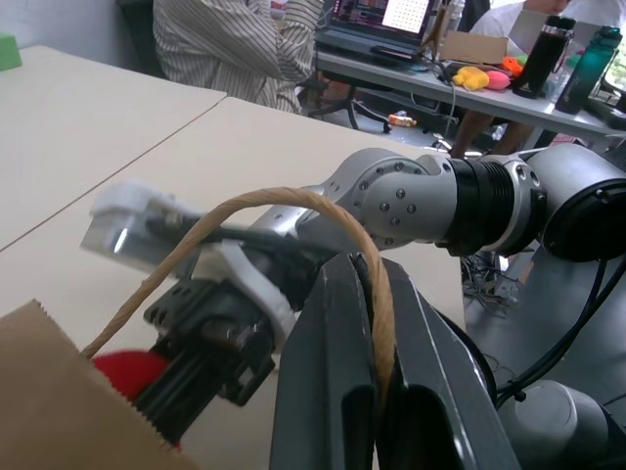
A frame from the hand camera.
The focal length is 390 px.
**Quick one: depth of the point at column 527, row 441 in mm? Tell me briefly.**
Depth: 392 millimetres.

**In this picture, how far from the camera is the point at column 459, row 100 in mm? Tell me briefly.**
1062 millimetres or so.

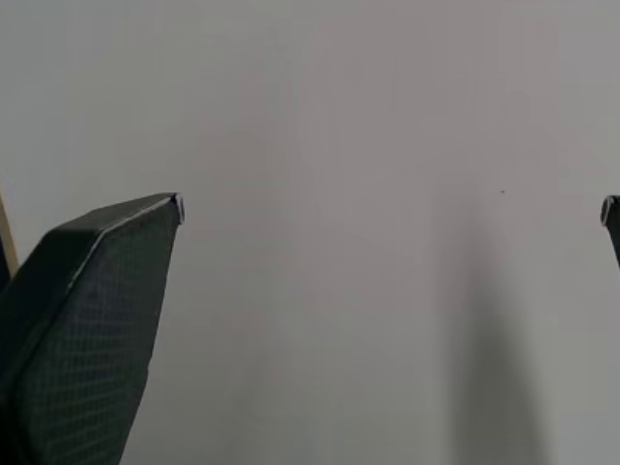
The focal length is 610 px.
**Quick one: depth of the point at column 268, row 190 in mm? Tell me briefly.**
Depth: 150 millimetres.

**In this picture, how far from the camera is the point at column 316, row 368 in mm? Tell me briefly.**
129 millimetres or so.

